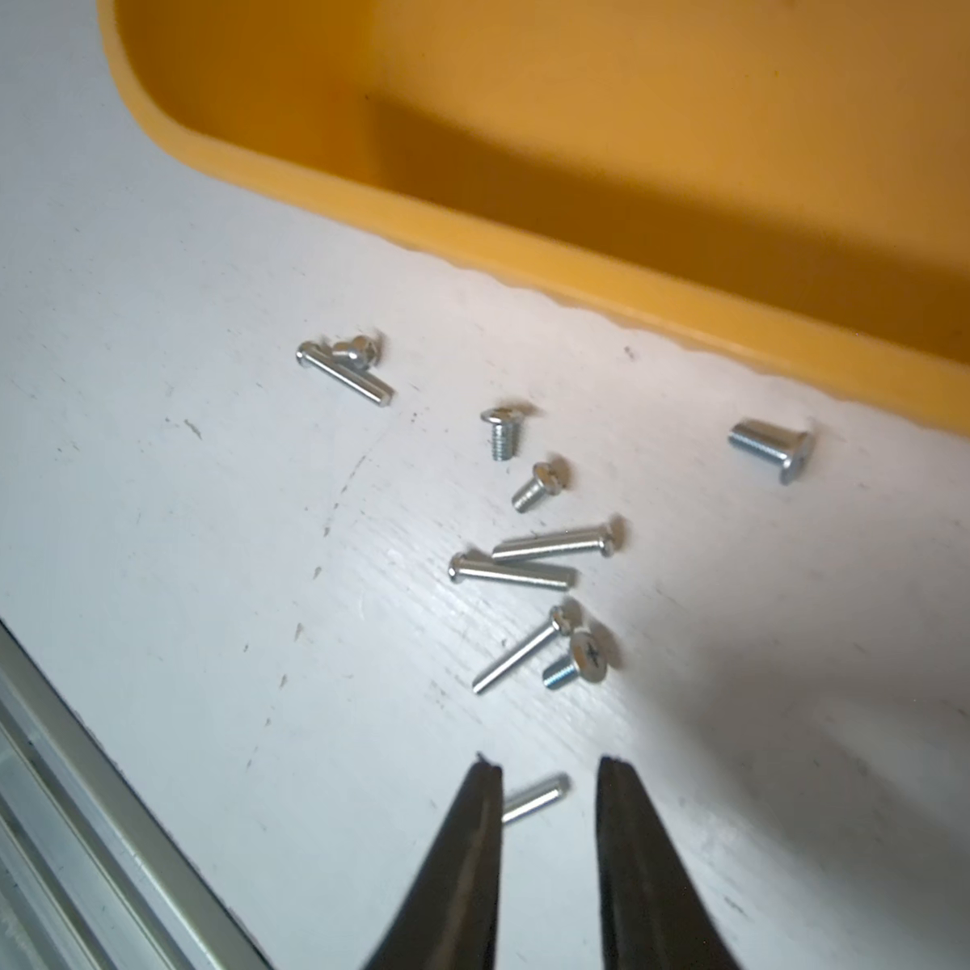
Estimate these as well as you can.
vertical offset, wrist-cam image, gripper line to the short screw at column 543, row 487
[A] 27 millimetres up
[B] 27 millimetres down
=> A
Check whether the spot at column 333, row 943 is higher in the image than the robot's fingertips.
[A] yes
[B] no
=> B
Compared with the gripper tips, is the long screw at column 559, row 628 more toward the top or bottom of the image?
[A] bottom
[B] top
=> B
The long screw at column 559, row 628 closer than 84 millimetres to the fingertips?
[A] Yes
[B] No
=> A
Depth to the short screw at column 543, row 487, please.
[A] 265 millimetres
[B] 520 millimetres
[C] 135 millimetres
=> C
